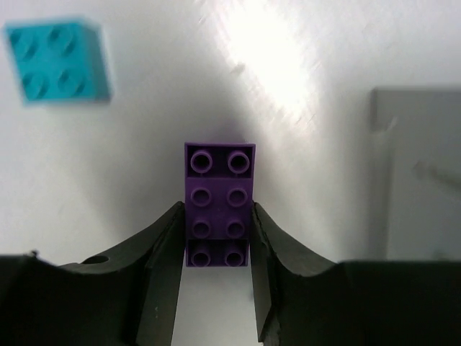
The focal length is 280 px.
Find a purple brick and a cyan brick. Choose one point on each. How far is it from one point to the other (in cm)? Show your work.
Purple brick: at (219, 180), depth ≈ 12.8 cm
Cyan brick: at (57, 61), depth ≈ 11.4 cm
Offset across the image ≈ 8.2 cm
Depth offset = 12.8 - 11.4 = 1.4 cm
Straight-line distance = √(offset across the image² + depth offset²) = √(8.2² + 1.4²) = 8.3 cm
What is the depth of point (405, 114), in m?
0.117
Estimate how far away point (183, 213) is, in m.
0.130
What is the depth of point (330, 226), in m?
0.161
